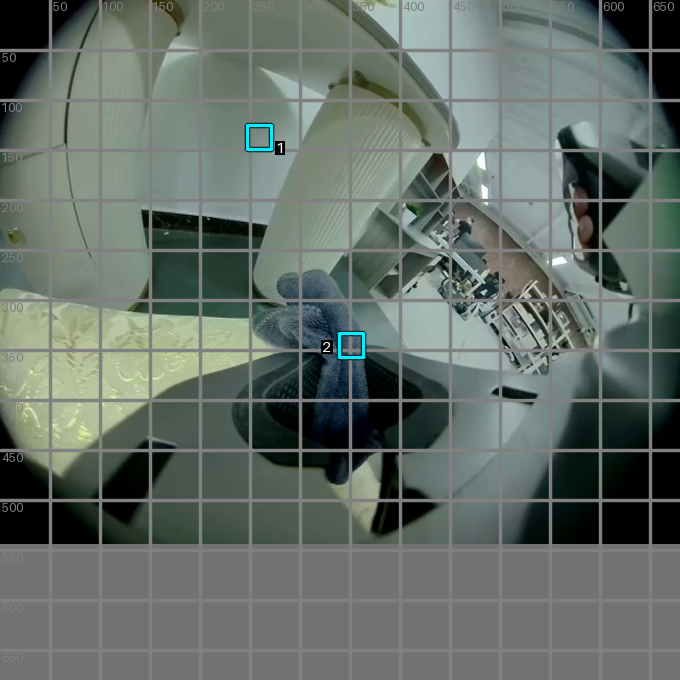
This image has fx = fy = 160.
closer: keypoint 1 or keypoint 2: keypoint 2
